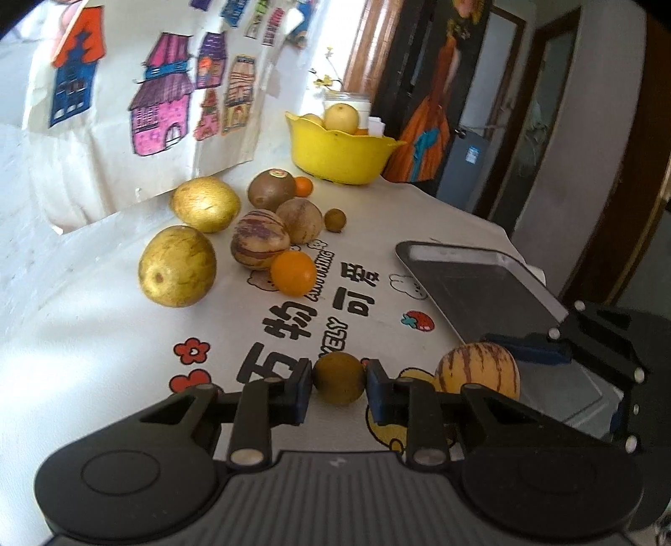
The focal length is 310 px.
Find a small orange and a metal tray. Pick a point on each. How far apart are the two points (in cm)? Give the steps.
Small orange: at (292, 270), depth ≈ 22.0 cm
Metal tray: at (483, 290), depth ≈ 32.0 cm
Difference in the image plane ≈ 19.4 cm
Depth difference = 32.0 - 22.0 = 10.0 cm
Total distance = √(difference in the image plane² + depth difference²) = √(19.4² + 10.0²) = 21.8 cm
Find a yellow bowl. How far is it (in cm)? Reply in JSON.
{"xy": [336, 156], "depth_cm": 46.2}
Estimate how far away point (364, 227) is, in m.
0.39
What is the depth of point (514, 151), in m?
1.98
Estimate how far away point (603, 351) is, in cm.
12.5
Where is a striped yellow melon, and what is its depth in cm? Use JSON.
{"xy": [487, 364], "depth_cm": 14.9}
